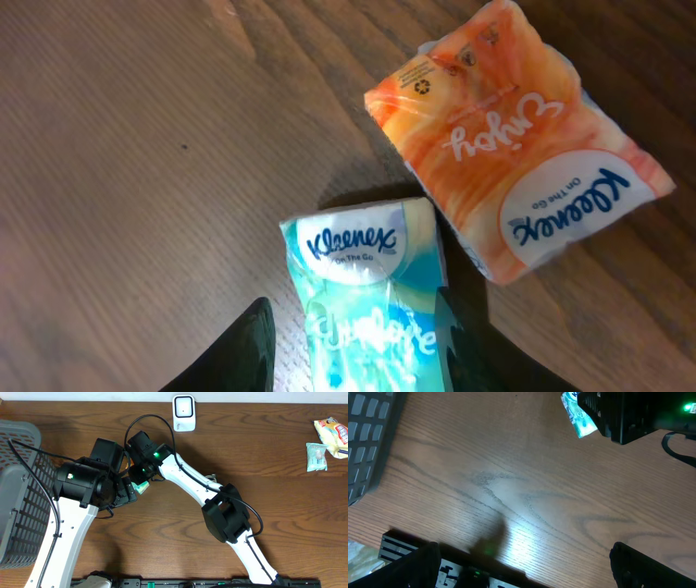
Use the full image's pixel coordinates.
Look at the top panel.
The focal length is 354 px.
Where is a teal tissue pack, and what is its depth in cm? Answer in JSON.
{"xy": [375, 299], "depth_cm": 11.3}
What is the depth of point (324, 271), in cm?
11.8
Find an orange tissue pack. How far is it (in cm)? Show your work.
Position in the image: (516, 142)
Endpoints: (444, 36), (584, 237)
Apparent size = sqrt((584 - 444)^2 + (237 - 36)^2) = 245 px
Physical size: about 7.1 cm
Depth = focal length * physical size / apparent size = 354 * 7.1 / 245 = 10.3 cm
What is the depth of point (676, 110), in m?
0.110
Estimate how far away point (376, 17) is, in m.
0.139
